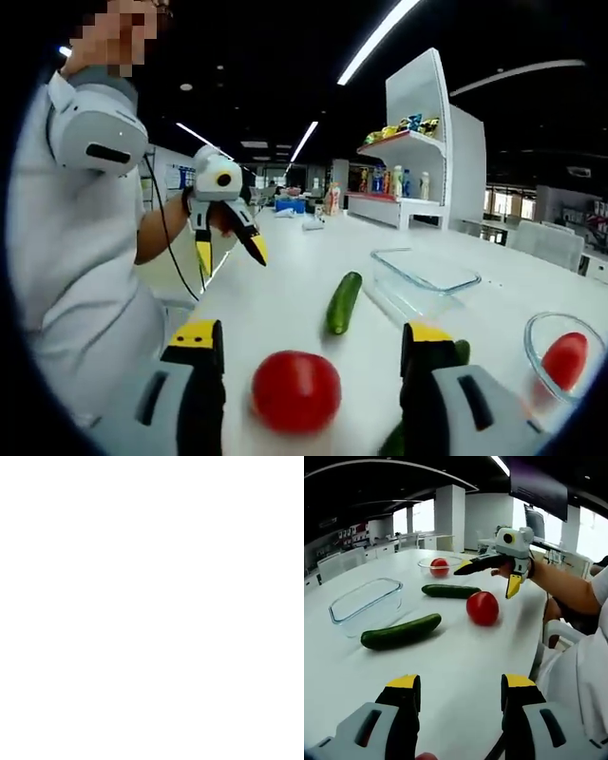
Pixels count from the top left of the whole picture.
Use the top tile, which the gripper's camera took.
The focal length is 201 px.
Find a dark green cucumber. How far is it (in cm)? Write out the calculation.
Pixel: (343, 302)
Edge pixels: (330, 299), (354, 306)
Size in the image = √((354 − 330)² + (306 − 299)²) = 25 px
Real size ≈ 3.0 cm
Distance from the camera = focal length × real size / size in the image = 201 × 3.0 / 25 = 24.1 cm
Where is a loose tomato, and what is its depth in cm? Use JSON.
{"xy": [295, 390], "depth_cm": 9.0}
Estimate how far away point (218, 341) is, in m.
0.078
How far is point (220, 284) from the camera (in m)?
0.317
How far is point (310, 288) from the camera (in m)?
0.341
